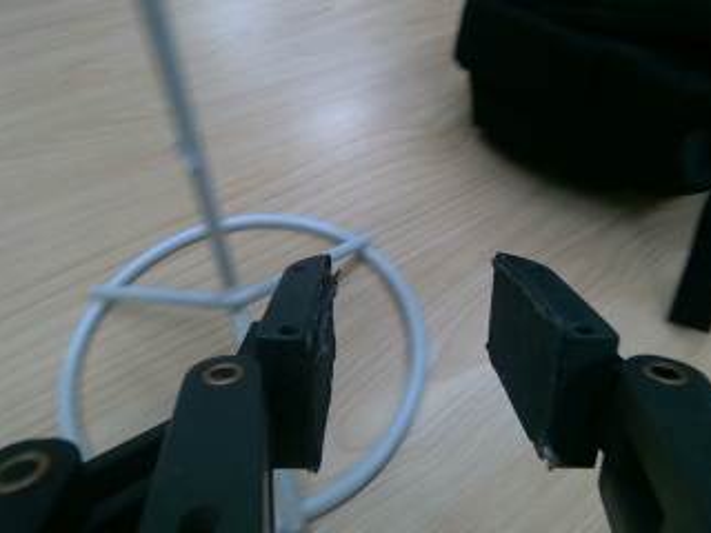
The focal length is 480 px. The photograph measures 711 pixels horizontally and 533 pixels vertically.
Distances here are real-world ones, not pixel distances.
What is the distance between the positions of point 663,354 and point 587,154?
9.4 cm

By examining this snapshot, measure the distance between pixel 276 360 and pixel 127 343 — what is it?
0.141m

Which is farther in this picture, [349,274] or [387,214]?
[387,214]

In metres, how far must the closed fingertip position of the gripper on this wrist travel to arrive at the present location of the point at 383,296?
0.092

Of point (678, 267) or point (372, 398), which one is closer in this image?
point (372, 398)

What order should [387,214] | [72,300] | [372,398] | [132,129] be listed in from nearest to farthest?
[372,398] → [72,300] → [387,214] → [132,129]

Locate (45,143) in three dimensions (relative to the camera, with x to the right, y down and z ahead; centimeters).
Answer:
(-17.1, -6.8, 26.4)

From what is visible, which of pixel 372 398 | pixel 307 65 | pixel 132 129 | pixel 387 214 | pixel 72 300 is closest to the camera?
pixel 372 398

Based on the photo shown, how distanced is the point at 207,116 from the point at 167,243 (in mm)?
101

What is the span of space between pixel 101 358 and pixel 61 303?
0.035 metres

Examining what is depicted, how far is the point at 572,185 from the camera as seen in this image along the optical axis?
0.249 m

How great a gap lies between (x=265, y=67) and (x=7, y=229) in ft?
0.585

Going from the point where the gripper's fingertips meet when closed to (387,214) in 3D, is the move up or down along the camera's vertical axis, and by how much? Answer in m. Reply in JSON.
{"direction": "up", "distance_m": 0.032}

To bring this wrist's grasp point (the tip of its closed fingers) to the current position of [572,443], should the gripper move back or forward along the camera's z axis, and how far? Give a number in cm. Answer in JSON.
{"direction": "back", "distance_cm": 3.6}

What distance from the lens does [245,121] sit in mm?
279

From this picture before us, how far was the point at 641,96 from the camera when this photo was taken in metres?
0.187

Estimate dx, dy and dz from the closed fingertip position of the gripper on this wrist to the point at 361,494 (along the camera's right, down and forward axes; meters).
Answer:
(-0.010, 0.068, 0.044)

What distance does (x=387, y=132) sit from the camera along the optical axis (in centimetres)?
27.4

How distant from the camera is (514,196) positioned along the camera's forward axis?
0.243 meters

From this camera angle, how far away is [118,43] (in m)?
0.332

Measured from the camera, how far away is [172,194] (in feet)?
0.792

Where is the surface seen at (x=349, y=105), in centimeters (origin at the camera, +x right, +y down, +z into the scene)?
(-0.3, -9.7, 29.0)

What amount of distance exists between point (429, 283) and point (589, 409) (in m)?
0.136

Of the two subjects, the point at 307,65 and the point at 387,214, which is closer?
the point at 387,214

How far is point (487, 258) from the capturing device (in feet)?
0.716

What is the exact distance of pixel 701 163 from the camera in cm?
19.4

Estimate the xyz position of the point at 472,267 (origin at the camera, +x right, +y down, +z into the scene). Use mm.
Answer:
(52, 0, 215)
